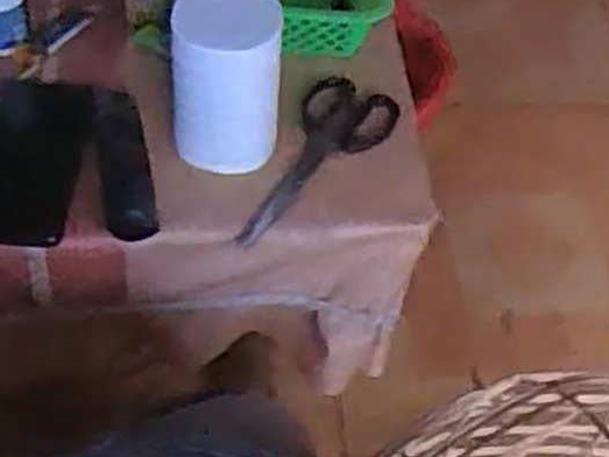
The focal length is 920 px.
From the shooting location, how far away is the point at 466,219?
130.4 cm

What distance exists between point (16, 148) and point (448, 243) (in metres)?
0.707

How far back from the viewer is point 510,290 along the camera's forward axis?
4.215 ft

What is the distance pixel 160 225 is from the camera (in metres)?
0.695

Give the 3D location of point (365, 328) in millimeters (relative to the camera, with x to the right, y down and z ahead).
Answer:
(51, 84, 773)

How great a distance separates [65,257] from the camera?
69.0cm

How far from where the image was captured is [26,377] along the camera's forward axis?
0.797 metres

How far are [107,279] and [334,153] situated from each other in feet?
0.674

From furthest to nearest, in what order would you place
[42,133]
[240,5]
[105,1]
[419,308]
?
[419,308] > [105,1] > [42,133] > [240,5]

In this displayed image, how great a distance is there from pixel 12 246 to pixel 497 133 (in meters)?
0.876

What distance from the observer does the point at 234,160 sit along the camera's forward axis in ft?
2.393

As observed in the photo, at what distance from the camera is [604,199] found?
131.6 cm

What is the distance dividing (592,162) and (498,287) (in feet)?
0.828

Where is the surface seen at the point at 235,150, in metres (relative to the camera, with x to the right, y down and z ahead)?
(-0.053, -0.060, 0.721)

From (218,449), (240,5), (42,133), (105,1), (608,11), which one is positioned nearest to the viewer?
(218,449)

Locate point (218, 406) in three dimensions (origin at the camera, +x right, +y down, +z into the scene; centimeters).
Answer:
(-5.1, 10.6, 56.0)

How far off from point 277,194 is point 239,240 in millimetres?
53

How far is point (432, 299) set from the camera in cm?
129.9

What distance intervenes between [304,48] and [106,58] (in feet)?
0.585

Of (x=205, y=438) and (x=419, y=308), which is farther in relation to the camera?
(x=419, y=308)

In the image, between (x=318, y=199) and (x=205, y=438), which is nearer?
(x=205, y=438)

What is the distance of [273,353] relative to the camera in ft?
2.712
